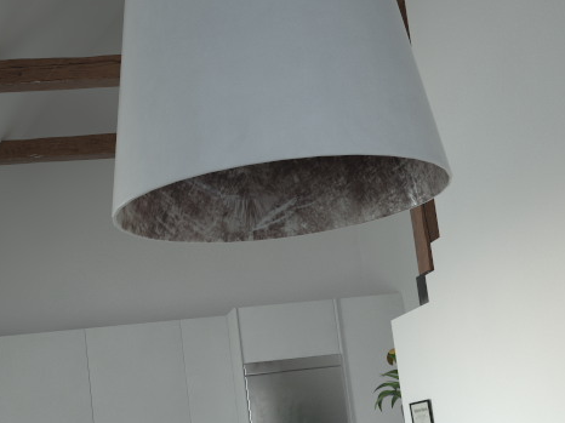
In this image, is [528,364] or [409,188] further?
[528,364]

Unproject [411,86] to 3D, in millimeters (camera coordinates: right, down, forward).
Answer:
(245, -236, 2081)

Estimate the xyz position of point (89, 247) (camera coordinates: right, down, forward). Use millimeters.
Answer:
(-1308, 246, 7230)

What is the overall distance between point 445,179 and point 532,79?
1.35 metres

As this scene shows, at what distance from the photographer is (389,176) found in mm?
2446

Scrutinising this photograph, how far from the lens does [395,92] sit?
203 centimetres

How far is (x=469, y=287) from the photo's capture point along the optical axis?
405 centimetres

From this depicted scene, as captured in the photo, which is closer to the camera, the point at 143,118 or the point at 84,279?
the point at 143,118

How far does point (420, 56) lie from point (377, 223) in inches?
113

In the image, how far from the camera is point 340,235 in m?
7.60

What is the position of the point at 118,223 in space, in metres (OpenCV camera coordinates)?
(-0.34, 0.03, 2.21)

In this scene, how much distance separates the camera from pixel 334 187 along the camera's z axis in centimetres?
253

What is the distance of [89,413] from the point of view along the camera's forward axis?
651 centimetres

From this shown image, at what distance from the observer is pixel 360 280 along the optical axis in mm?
7555

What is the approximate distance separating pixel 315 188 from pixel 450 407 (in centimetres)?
206

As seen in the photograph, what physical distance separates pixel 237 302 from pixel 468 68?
3.72 meters

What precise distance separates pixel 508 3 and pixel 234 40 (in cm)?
185

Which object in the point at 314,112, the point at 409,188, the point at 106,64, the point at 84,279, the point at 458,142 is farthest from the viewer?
the point at 84,279

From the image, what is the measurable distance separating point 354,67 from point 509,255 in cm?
187

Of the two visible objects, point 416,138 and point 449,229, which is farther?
point 449,229

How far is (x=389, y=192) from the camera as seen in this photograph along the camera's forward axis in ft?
8.04

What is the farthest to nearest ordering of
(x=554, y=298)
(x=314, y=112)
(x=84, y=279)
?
(x=84, y=279), (x=554, y=298), (x=314, y=112)

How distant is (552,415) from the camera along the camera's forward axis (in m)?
3.45
